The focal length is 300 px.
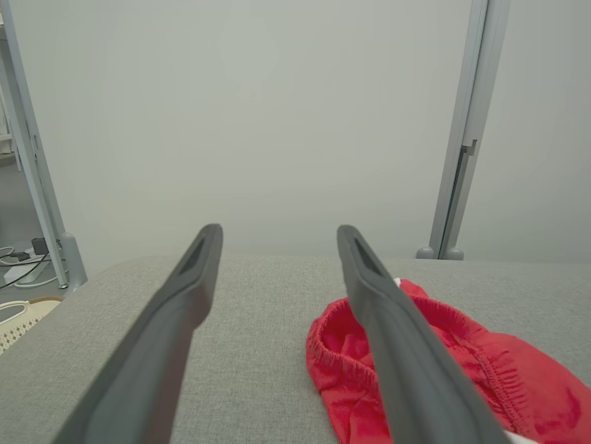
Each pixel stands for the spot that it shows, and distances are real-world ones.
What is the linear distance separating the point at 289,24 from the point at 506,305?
0.612m

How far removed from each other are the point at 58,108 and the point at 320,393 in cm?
86.8

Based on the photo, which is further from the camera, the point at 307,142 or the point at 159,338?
the point at 307,142

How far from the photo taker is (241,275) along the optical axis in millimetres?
429

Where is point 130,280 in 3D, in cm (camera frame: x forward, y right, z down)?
(43.1, -23.9, 8.4)

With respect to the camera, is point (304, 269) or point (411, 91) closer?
point (304, 269)

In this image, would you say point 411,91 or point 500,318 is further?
point 411,91

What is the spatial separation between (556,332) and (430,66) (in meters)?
0.524

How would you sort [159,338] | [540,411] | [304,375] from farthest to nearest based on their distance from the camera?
1. [304,375]
2. [540,411]
3. [159,338]

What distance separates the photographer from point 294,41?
609 millimetres

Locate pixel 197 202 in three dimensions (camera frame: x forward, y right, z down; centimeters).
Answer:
(77.6, -25.3, -5.0)

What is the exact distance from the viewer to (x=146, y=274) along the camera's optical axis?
44.7 centimetres

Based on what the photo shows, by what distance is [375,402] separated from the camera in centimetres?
21.6

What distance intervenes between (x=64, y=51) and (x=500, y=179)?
1.043 m

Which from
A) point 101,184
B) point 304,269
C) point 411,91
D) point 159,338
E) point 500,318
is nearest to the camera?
point 159,338

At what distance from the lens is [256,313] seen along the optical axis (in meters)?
0.347

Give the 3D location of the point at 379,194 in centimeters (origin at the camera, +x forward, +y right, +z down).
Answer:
(72.3, 20.0, -6.6)

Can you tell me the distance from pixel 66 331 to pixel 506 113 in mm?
843

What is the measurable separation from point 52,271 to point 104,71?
0.891m

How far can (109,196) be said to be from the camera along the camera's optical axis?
79.4 cm

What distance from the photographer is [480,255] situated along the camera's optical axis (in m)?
0.768

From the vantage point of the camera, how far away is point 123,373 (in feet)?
0.189

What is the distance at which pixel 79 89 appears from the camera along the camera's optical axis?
686 millimetres
